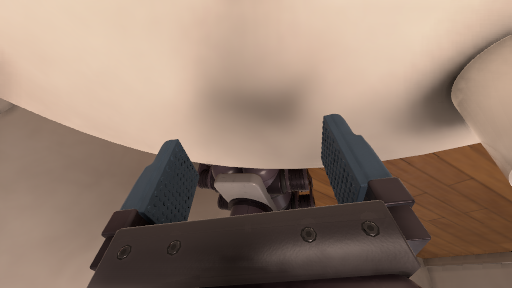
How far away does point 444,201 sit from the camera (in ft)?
4.890

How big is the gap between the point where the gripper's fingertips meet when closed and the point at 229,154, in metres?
0.165

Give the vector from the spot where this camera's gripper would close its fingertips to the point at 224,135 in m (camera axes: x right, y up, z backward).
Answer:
(-0.041, 0.015, -0.129)

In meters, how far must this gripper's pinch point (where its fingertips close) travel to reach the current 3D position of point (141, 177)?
0.067

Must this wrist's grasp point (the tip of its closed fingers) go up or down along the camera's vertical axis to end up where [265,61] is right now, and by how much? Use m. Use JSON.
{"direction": "up", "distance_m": 0.078}

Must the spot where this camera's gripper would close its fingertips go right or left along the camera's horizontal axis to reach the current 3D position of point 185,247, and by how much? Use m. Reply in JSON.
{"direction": "left", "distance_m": 0.021}

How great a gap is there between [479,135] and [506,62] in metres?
0.046

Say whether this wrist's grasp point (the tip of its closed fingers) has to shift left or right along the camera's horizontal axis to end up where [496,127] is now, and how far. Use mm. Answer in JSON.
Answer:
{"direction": "right", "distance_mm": 146}

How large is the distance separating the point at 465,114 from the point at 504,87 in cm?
3.2

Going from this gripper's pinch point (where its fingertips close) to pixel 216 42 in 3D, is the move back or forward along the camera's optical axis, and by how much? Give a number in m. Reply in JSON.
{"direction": "forward", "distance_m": 0.038}

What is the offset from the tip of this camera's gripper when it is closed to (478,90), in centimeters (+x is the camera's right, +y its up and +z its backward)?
(15.2, 4.0, 0.2)

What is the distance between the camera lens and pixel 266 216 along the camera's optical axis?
0.212 ft

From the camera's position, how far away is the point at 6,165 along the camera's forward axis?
3.939 ft

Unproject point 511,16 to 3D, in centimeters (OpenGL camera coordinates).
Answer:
(16.1, 8.0, -12.1)

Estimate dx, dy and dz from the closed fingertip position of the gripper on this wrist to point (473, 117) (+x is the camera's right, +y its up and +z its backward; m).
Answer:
(0.153, 0.022, -0.002)

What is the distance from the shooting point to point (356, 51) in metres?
0.153

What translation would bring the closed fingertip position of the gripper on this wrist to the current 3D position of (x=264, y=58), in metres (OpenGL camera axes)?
(0.009, 0.080, -0.040)

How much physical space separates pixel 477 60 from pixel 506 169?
78 mm

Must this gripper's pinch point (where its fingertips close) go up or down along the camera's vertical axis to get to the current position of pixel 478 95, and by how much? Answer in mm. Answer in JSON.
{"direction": "up", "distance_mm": 36}

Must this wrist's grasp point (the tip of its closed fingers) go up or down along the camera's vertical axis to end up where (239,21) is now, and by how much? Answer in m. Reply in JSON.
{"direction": "up", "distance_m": 0.101}
